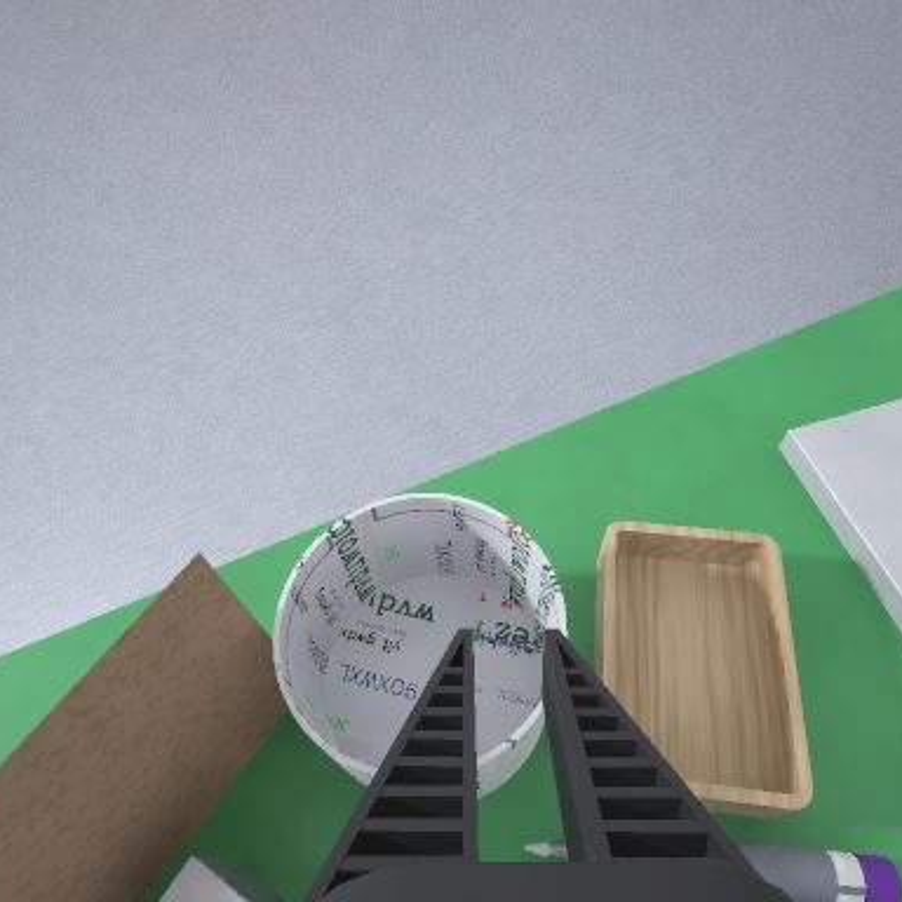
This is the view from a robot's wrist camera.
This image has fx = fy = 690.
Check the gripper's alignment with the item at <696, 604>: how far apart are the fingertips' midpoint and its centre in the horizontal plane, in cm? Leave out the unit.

7.5

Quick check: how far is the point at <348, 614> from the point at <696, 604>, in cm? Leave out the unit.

13.7

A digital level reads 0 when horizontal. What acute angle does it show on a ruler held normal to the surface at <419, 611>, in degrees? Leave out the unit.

90

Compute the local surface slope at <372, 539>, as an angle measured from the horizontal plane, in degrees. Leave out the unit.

90

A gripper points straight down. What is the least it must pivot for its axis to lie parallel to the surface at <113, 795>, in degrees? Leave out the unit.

0

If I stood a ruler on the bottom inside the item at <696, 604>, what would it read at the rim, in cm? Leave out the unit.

2.2

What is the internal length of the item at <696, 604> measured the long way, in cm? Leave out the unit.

8.6

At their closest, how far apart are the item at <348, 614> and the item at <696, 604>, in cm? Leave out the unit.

1.6

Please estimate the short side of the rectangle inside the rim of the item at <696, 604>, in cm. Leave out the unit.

5.7

